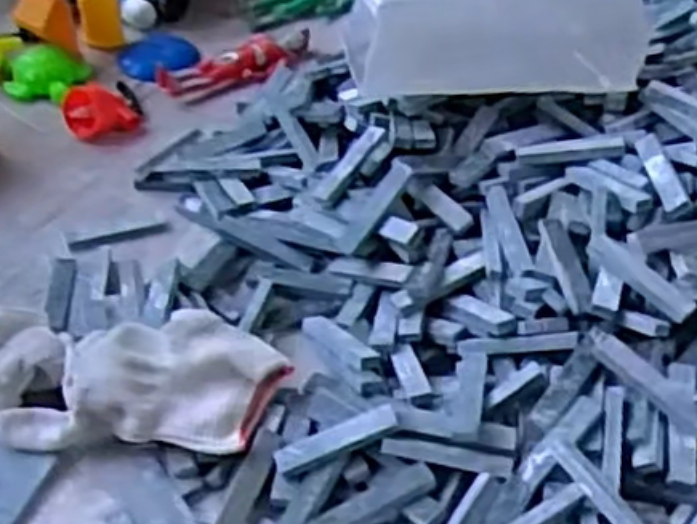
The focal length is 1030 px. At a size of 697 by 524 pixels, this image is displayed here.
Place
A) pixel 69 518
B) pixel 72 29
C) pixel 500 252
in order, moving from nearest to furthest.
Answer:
1. pixel 69 518
2. pixel 500 252
3. pixel 72 29

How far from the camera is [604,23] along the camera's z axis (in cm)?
60.3

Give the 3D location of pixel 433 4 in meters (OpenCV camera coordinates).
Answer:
(0.049, -0.149, 0.588)

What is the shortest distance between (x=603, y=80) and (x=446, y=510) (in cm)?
28.1

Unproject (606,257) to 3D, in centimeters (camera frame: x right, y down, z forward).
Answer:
(13.6, -0.3, 54.3)

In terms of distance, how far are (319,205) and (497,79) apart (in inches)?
5.18

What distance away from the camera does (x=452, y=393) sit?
52.6 centimetres

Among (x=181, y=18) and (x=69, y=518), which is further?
(x=181, y=18)

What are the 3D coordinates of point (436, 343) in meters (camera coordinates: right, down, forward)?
(0.048, 0.044, 0.557)

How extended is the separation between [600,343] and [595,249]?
0.056 meters

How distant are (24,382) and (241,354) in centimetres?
10.8

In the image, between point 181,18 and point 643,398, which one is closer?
point 643,398

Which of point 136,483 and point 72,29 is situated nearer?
point 136,483

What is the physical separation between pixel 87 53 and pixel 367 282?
297 mm

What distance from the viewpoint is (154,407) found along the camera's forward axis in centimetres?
50.1

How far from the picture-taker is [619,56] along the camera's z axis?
61.1 cm

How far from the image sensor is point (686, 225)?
56.5cm

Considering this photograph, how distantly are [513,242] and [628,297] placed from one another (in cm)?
6.7

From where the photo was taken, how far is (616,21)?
0.602 metres

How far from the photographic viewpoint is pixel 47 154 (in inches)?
26.34

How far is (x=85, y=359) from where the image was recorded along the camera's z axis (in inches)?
19.95

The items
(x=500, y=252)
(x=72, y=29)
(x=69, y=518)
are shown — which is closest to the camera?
(x=69, y=518)

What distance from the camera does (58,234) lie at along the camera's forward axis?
607 millimetres
